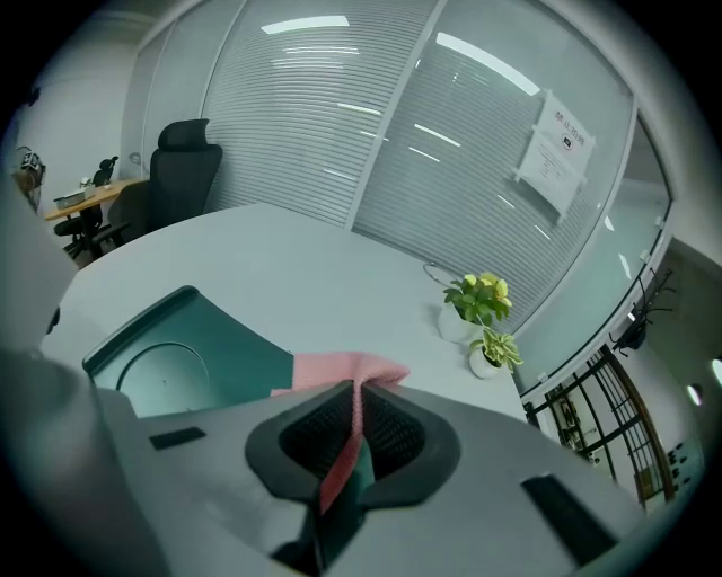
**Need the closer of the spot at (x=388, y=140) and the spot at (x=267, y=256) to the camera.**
the spot at (x=267, y=256)

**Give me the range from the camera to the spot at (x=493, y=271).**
0.639 m

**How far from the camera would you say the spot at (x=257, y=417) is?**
0.054 m

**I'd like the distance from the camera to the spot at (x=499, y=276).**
0.643 m

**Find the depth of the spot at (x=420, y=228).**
0.634 m

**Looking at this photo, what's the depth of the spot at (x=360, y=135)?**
0.497 m

